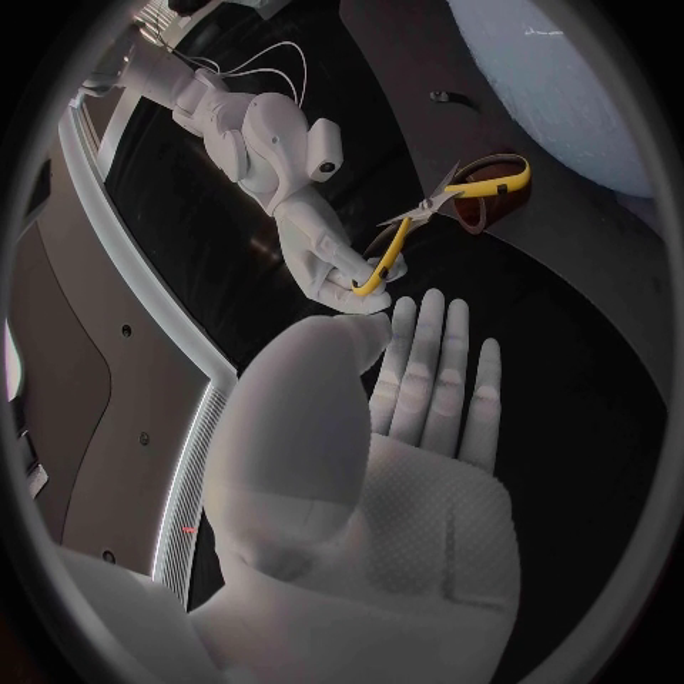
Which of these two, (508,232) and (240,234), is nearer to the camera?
(508,232)

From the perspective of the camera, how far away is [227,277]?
1.126 meters

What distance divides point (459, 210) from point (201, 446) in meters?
1.542

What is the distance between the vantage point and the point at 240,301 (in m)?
1.227

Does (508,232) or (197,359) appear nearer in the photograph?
(508,232)

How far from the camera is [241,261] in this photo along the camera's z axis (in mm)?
1084

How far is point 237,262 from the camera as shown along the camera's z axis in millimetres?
1085

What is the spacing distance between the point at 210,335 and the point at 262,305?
1.870 ft

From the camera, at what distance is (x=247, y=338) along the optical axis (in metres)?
1.390

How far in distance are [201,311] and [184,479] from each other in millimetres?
963

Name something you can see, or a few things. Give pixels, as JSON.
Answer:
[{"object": "scissors", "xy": [426, 210]}]

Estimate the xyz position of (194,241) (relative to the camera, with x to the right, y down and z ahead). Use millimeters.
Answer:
(-965, -527, 970)

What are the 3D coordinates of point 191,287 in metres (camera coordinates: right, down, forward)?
(-1.102, -0.325, 1.130)

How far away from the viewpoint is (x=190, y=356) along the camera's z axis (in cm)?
114.9

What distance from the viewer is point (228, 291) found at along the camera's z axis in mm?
1181

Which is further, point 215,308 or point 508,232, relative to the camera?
point 215,308

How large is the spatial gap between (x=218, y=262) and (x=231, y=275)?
11.2 centimetres

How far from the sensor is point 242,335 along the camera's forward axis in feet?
4.514
